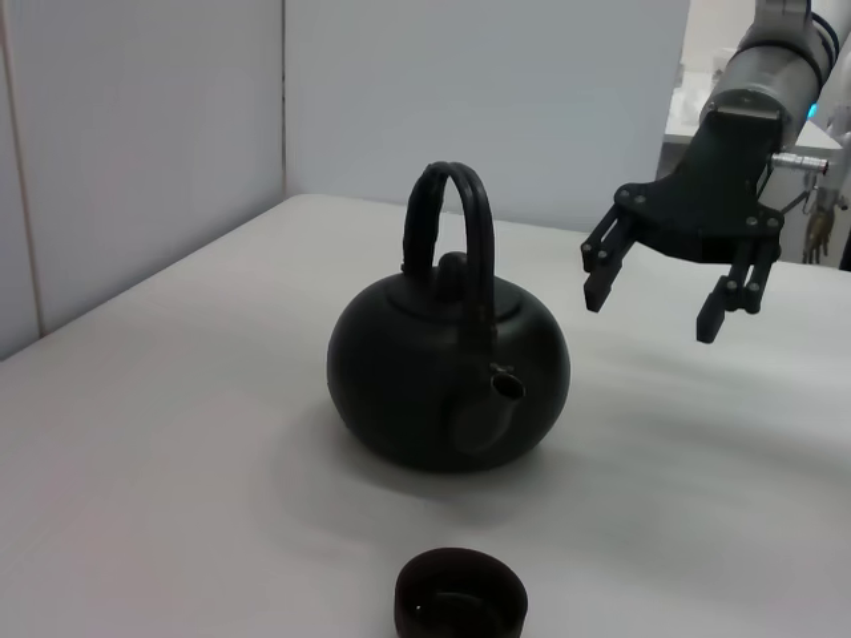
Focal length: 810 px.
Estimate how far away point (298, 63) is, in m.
0.85
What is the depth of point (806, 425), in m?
0.51
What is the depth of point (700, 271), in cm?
75.2
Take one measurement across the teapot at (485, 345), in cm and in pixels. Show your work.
Real size ~ 12.1 cm
Opposite edges: (375, 283), (567, 392)
Apparent size = sqrt((567 - 375)**2 + (392 - 283)**2) = 221 px
